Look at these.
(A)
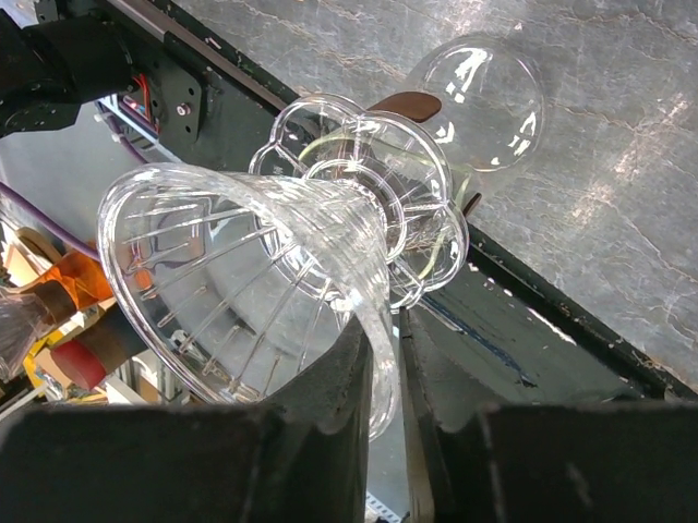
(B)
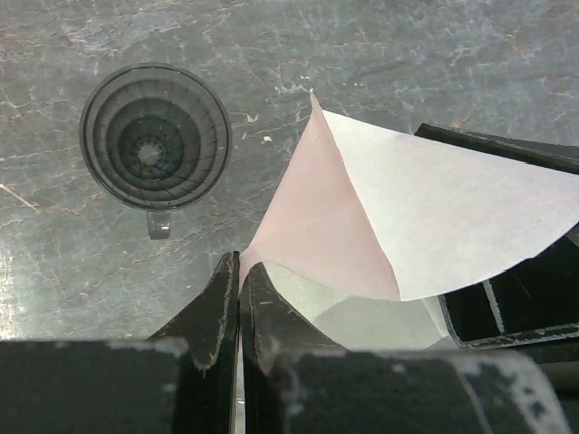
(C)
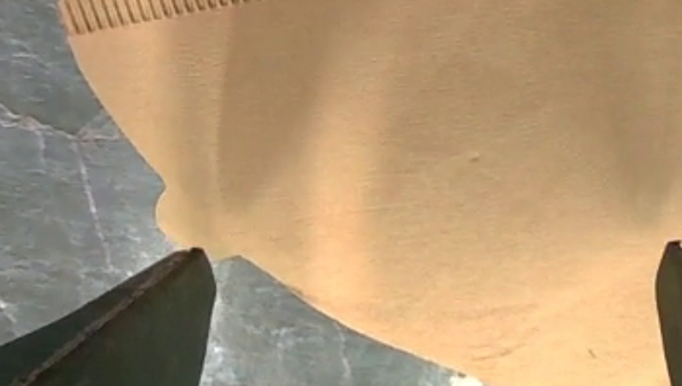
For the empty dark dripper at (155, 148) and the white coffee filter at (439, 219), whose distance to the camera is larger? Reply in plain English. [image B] For the empty dark dripper at (155, 148) versus the white coffee filter at (439, 219), the deeper object is the empty dark dripper.
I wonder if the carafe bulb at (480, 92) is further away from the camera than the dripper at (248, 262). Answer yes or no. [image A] Yes
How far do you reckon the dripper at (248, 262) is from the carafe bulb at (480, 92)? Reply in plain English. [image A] Taking depth into account, the dripper at (248, 262) and the carafe bulb at (480, 92) are 0.177 m apart.
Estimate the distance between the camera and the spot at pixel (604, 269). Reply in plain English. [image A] From the look of it, the spot at pixel (604, 269) is 0.292 m from the camera.
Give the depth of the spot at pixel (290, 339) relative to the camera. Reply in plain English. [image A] From the look of it, the spot at pixel (290, 339) is 0.193 m from the camera.
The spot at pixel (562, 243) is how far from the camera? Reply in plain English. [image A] The range from the camera to the spot at pixel (562, 243) is 0.299 m.
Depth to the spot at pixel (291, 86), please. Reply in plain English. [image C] The spot at pixel (291, 86) appears at a camera distance of 0.147 m.
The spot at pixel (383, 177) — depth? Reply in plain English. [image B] The spot at pixel (383, 177) is at a depth of 0.154 m.
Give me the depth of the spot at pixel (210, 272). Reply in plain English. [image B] The spot at pixel (210, 272) has a depth from the camera of 0.392 m.
